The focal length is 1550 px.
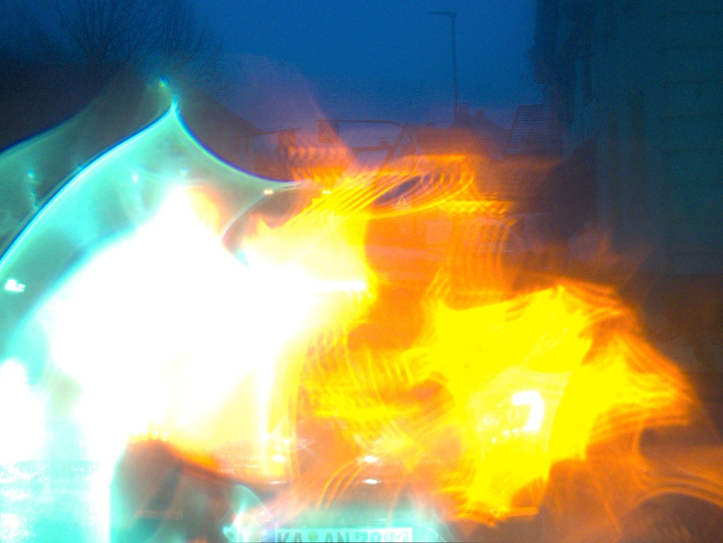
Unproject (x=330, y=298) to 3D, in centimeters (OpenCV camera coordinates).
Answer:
(-11, 9, 542)

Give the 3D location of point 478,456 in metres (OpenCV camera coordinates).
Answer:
(0.40, 0.62, 5.23)

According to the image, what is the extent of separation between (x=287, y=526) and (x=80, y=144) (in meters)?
42.3

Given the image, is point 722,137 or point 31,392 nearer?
point 722,137

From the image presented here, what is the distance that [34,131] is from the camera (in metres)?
37.9

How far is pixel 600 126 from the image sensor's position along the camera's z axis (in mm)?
27810

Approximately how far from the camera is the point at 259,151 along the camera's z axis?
7277cm

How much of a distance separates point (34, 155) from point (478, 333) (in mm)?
33104

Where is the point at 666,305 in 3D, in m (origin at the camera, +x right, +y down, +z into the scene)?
(3.65, 0.40, 18.56)

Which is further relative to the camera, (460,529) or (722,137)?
(722,137)

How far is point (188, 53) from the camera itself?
48026mm

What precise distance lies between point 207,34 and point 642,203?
1139 inches

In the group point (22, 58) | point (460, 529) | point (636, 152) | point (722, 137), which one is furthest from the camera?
point (22, 58)

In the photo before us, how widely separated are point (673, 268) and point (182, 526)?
13766mm

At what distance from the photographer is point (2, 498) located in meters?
9.12

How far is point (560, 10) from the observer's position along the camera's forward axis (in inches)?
1284

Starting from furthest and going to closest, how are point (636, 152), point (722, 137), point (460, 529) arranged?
point (636, 152) → point (722, 137) → point (460, 529)

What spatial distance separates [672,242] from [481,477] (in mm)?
13242

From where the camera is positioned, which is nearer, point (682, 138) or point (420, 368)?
point (420, 368)

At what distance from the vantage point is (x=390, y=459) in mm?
5216

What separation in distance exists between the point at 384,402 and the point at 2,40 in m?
25.2

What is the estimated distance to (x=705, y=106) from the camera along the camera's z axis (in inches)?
670

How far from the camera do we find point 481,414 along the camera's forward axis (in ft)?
17.2
